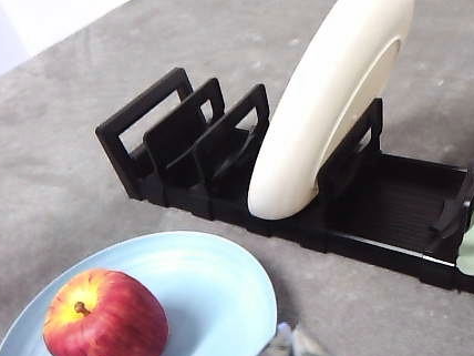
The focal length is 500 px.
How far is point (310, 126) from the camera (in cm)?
28.5
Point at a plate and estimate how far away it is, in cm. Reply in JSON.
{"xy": [212, 303], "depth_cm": 37.5}
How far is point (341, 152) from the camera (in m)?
0.37
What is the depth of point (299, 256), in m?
0.40
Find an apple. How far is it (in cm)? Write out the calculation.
Location: (107, 326)
Opposite edges: (53, 300), (160, 354)
Size in pixels = √((160 − 53)² + (354 − 300)²) = 120 px
Actual size ≈ 7.6 cm
Depth = focal length × actual size ÷ size in pixels = 500 × 7.6 ÷ 120 = 31.7 cm
